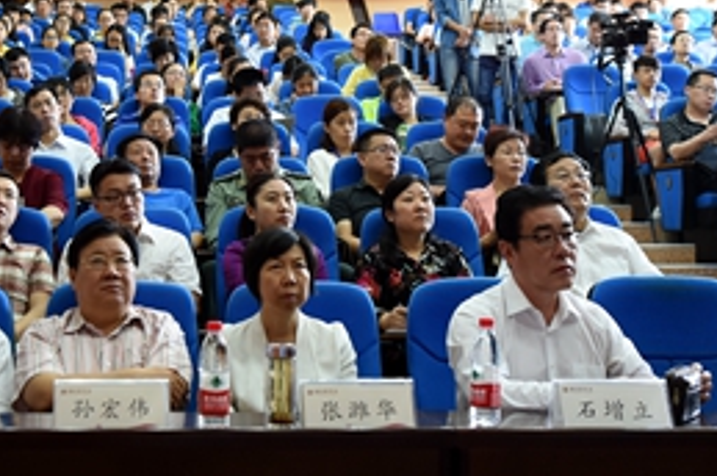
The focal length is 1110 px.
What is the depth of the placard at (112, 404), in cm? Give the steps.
Edges: (53, 404), (169, 403)
Actual size ≈ 24.0 cm
Size in pixels = √((169 − 53)² + (404 − 403)²) = 116 px
Distance = focal length × actual size ÷ size in pixels = 1110 × 24.0 ÷ 116 = 229.7 cm
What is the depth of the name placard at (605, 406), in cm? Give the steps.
Edges: (553, 403), (670, 403)
Actual size ≈ 22.1 cm
Size in pixels = 670 − 553 = 117 px
Distance = focal length × actual size ÷ size in pixels = 1110 × 22.1 ÷ 117 = 209.7 cm
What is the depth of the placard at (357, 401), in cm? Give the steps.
Edges: (301, 406), (413, 402)
Actual size ≈ 23.3 cm
Size in pixels = √((413 − 301)² + (406 − 402)²) = 112 px
Distance = focal length × actual size ÷ size in pixels = 1110 × 23.3 ÷ 112 = 230.9 cm
